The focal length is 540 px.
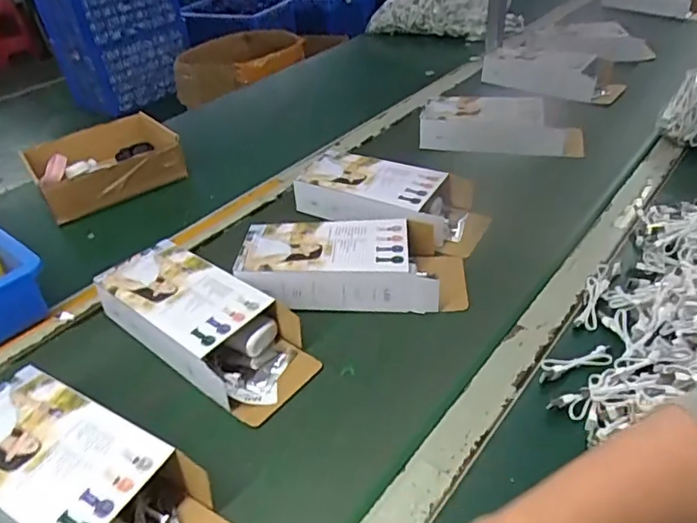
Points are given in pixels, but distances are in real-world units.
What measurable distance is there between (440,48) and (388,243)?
81.1cm

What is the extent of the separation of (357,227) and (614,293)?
0.925 feet

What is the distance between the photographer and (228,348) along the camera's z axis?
558 mm

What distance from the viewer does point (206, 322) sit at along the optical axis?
1.735 ft

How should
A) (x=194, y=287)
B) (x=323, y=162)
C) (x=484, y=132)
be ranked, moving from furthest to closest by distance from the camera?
(x=484, y=132) > (x=323, y=162) > (x=194, y=287)

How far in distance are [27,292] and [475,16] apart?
1.13m

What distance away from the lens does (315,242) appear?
61.4 centimetres

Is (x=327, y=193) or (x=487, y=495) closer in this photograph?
(x=487, y=495)

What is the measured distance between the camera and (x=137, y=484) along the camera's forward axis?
40.3 cm

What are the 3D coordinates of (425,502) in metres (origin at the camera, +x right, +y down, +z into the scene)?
(0.060, 0.187, 0.420)

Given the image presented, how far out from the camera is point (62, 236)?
0.77m

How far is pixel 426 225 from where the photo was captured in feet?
2.13

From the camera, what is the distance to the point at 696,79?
76.1cm

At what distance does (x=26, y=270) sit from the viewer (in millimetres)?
578

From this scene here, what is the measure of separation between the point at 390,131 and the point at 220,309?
503mm

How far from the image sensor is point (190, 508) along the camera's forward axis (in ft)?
1.41

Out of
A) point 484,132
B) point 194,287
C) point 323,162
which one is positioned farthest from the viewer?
point 484,132

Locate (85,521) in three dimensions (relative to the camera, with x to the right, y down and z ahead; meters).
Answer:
(-0.184, 0.182, 0.383)

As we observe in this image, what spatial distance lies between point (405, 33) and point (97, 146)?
81.6 cm

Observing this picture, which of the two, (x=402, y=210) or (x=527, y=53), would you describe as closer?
(x=402, y=210)

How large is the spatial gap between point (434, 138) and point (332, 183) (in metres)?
0.23

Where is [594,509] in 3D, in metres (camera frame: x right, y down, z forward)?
(0.124, 0.125, 0.273)

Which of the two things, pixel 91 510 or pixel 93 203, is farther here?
pixel 93 203
